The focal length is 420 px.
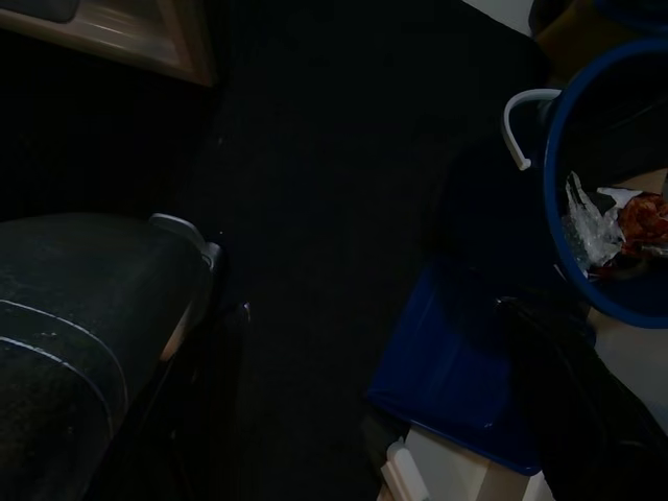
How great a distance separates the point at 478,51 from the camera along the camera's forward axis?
0.503 m

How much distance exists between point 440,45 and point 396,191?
18.2cm

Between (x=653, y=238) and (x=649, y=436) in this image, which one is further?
(x=653, y=238)

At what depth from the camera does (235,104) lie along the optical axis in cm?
43.8

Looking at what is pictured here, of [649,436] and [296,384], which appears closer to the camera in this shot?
[649,436]

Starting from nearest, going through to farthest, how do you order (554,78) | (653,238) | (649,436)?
(649,436) → (653,238) → (554,78)

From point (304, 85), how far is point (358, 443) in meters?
0.404

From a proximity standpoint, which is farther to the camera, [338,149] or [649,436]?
[338,149]

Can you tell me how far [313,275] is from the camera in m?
0.459

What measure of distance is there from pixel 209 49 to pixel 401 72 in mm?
227

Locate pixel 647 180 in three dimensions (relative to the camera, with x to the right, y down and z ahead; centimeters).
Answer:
(27.5, -5.6, 37.2)

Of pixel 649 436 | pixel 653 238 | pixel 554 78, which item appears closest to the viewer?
pixel 649 436

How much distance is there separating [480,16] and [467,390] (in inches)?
17.67

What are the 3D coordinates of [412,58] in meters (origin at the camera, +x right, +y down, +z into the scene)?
(0.088, -0.213, 0.485)

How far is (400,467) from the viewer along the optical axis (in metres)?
0.430

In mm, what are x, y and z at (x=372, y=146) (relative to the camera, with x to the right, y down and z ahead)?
(40, -109, 473)

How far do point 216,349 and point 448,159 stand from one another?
454mm

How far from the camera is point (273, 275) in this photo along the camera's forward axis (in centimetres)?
44.9

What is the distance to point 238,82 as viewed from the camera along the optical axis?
1.439ft

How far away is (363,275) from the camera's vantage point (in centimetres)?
47.2

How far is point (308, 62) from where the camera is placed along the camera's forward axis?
1.499 ft

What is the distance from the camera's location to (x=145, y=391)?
0.234 feet

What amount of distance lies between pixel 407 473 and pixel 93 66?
0.513 meters
